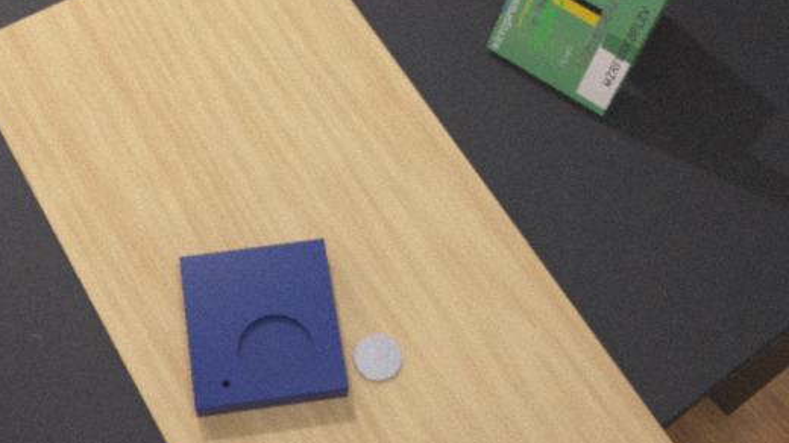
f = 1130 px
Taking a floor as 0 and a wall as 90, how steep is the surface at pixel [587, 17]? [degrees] 68°
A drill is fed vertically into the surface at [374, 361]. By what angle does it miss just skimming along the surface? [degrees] 90°
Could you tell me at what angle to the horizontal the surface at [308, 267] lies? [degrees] 0°
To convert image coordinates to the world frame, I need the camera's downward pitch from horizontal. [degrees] 64°
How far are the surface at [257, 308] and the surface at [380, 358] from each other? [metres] 0.07 metres
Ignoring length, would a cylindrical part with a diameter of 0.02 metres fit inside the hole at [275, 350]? Yes
